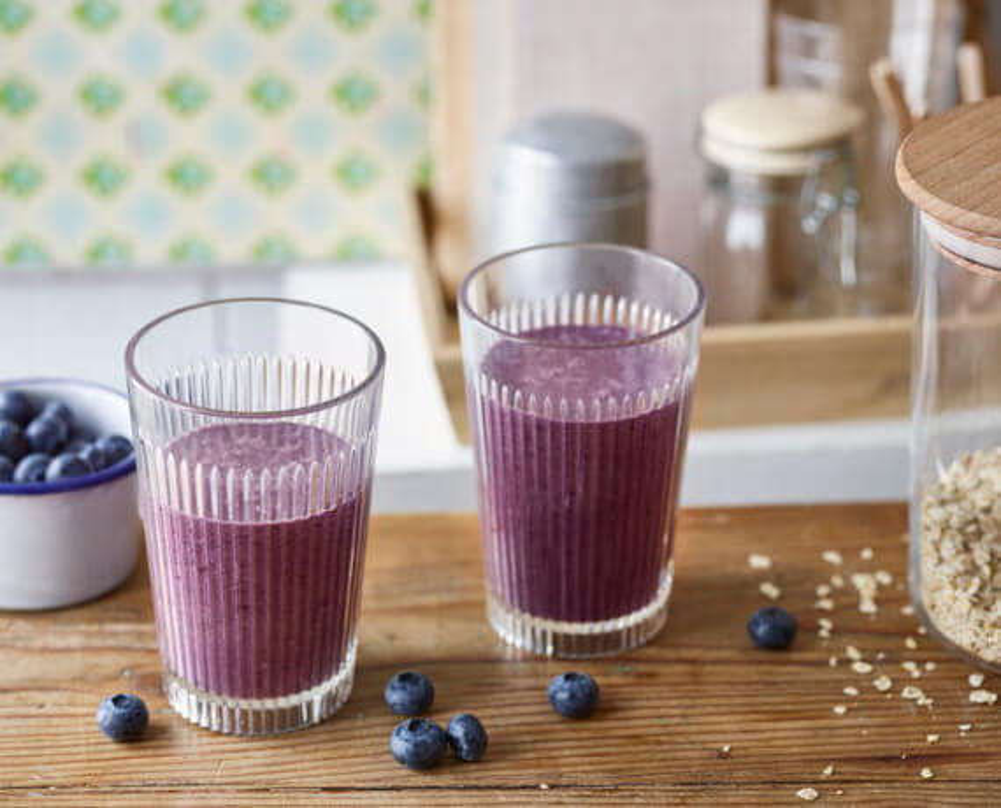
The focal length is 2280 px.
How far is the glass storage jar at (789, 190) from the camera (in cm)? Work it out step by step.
Endpoints: (779, 87), (779, 318)
Physical size ≈ 10.6 cm
Size in pixels = 318 - 87 = 231 px
Depth = focal length · physical size / size in pixels = 2280 · 10.6 / 231 = 104.6 cm
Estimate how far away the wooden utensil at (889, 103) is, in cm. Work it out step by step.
Endpoints: (877, 61), (907, 133)
Physical size ≈ 3.1 cm
Size in pixels = √((907 - 877)² + (133 - 61)²) = 78 px
Depth = focal length · physical size / size in pixels = 2280 · 3.1 / 78 = 90.6 cm
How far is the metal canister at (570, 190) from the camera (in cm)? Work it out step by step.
Endpoints: (494, 181), (650, 181)
Physical size ≈ 6.9 cm
Size in pixels = 650 - 494 = 156 px
Depth = focal length · physical size / size in pixels = 2280 · 6.9 / 156 = 100.8 cm
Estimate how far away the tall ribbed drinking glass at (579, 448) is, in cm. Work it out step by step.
Endpoints: (579, 243), (579, 656)
Physical size ≈ 13.4 cm
Size in pixels = 656 - 243 = 413 px
Depth = focal length · physical size / size in pixels = 2280 · 13.4 / 413 = 74.0 cm
